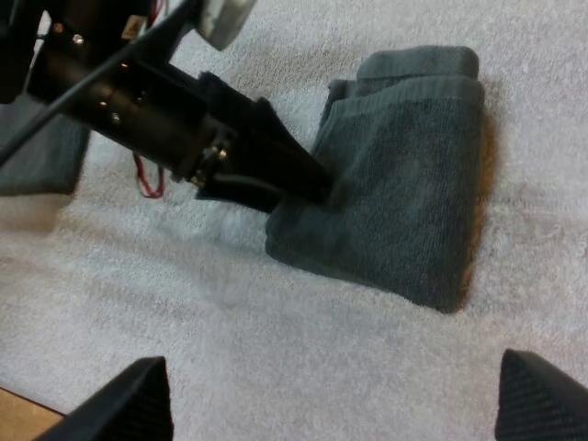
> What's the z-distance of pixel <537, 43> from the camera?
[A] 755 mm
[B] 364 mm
B
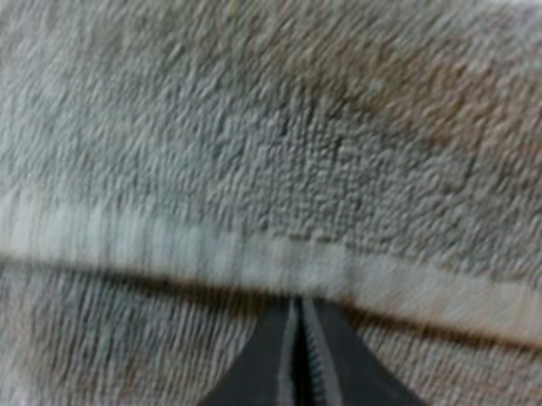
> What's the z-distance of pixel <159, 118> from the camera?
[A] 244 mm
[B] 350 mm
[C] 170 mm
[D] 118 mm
D
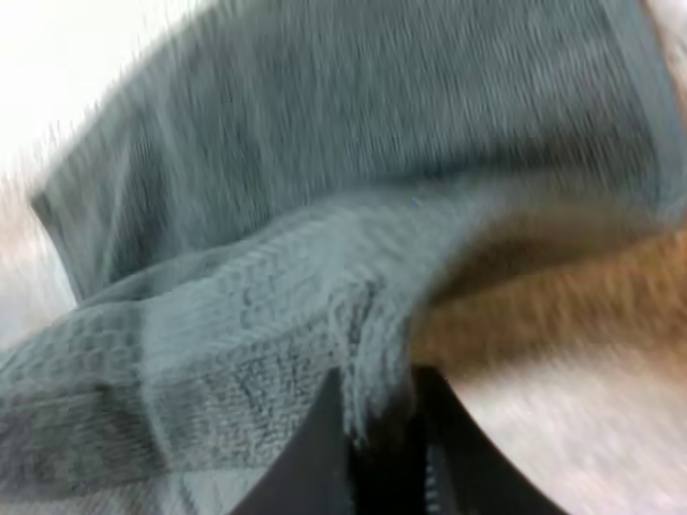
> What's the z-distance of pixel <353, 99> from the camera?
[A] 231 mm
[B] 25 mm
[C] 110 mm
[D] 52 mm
A
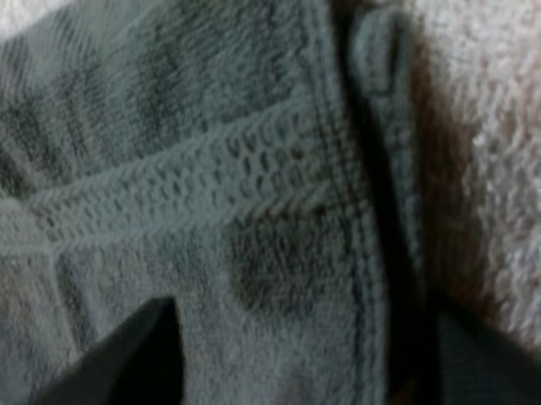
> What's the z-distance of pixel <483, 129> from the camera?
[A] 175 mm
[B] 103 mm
B
